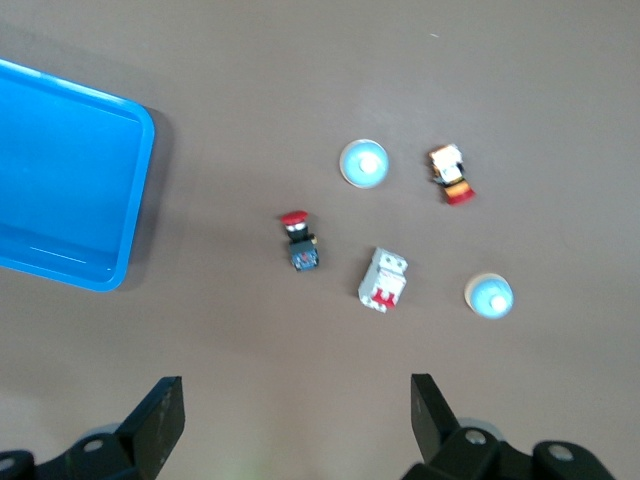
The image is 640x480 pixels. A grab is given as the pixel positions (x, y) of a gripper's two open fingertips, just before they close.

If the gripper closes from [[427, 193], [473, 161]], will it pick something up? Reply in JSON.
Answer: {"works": true}

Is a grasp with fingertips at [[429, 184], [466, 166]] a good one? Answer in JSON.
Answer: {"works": true}

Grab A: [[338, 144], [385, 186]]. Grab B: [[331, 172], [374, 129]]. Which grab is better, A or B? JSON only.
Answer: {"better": "A", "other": "slips"}

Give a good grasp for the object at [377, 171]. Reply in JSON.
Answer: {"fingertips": [[353, 192], [373, 133]]}

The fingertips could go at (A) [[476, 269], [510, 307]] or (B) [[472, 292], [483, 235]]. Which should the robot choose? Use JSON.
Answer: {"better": "A", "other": "finger_hits_object"}

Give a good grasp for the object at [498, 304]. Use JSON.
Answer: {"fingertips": [[467, 313], [506, 272]]}

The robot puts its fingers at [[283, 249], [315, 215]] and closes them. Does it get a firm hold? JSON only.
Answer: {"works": true}

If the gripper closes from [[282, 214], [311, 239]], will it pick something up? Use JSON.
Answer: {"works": false, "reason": "finger_hits_object"}

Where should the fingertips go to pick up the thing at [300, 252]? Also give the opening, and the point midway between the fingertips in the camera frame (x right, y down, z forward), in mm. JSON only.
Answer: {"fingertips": [[282, 243], [322, 234]], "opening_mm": 58, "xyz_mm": [-28, -3, 546]}

